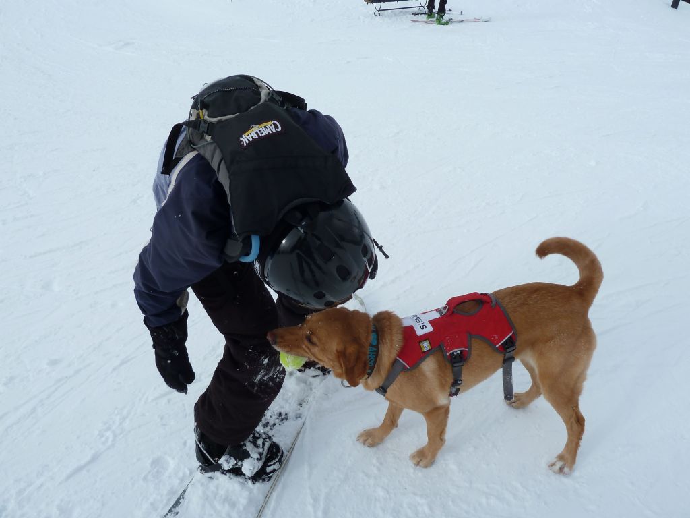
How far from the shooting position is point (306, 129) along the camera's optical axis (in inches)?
84.0

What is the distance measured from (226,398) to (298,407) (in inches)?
30.9

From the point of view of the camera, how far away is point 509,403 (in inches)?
122

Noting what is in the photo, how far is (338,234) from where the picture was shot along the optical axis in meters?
2.02

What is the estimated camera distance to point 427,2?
15.4 meters

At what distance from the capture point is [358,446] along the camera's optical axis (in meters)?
2.97

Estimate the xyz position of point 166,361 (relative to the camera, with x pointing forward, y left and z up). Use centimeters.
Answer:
(249, 101, -58)

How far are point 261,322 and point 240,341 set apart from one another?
17 cm

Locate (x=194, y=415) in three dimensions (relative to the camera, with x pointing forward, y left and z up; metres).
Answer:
(2.88, 0.98, -1.02)

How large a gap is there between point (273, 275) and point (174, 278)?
1.51 ft

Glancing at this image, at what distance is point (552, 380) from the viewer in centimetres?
268

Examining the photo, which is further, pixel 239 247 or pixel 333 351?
pixel 333 351

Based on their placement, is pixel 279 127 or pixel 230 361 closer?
pixel 279 127

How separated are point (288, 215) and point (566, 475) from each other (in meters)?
2.38

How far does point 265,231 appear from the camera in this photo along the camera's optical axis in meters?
1.73

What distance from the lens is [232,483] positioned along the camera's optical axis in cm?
273

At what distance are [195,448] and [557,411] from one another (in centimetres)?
235

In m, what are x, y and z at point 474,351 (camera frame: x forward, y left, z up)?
(2.67, -0.79, -0.56)

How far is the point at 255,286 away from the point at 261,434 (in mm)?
1022

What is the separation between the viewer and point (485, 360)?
2691 mm
